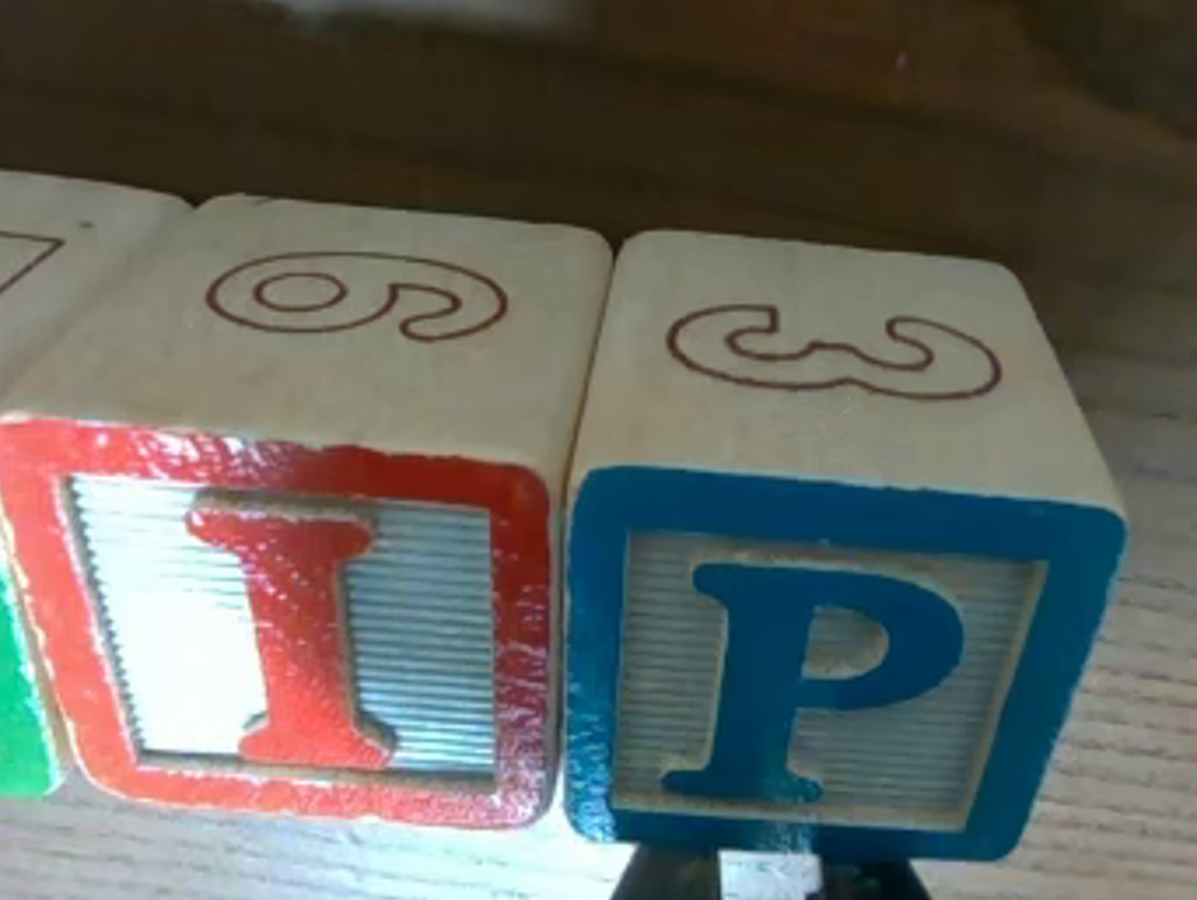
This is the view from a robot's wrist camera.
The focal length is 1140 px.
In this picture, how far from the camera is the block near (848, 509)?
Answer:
~5.7 centimetres.
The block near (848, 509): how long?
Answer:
~4.0 centimetres.
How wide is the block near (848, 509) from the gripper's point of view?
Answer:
~2.8 centimetres.
